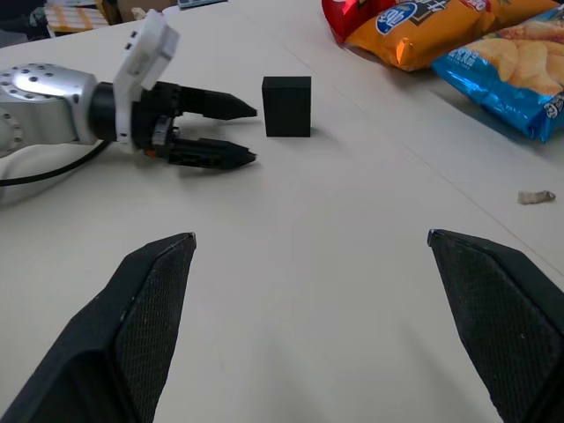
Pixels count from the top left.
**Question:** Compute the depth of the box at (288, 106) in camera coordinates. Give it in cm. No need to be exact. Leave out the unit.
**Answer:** 32

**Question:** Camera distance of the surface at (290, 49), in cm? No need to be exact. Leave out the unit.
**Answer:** 50

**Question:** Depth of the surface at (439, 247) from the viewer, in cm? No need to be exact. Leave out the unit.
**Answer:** 10

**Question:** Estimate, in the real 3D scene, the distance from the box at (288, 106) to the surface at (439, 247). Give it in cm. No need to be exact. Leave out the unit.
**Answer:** 25

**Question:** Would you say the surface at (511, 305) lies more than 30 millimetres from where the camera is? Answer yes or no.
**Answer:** Yes.

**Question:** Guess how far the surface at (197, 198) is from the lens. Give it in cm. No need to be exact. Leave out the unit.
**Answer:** 30

